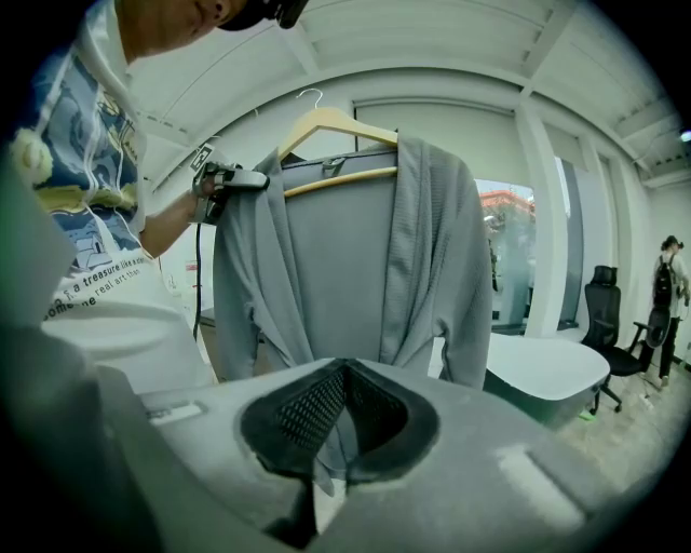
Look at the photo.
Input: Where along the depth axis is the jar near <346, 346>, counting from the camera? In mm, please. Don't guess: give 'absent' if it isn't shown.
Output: absent
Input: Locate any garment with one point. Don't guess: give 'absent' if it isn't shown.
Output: <347, 269>
